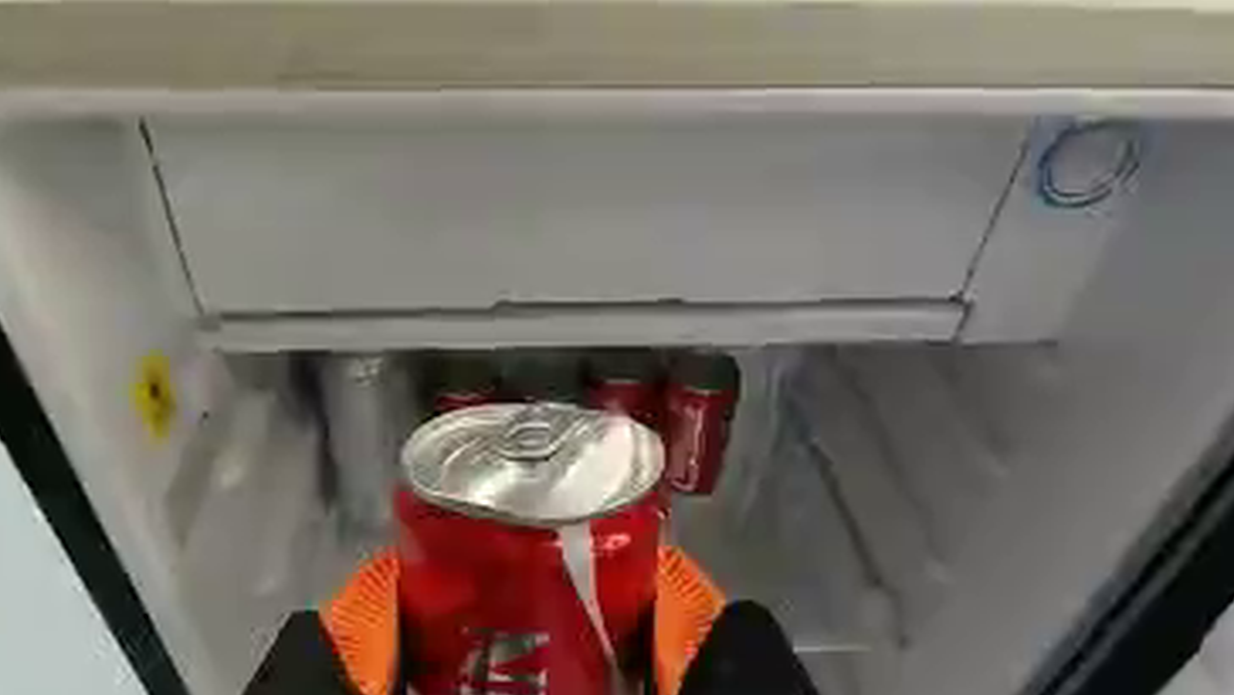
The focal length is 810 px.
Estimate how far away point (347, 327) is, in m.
0.345
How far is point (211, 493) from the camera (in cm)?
36.6
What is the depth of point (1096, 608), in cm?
35.0
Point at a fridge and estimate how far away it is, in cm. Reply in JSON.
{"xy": [1086, 208], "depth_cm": 32.0}
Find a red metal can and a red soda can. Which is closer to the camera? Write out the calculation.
Red metal can: pixel (618, 378), depth ≈ 54.4 cm
Red soda can: pixel (530, 503), depth ≈ 15.5 cm
Comparison: 15.5 < 54.4
Answer: red soda can
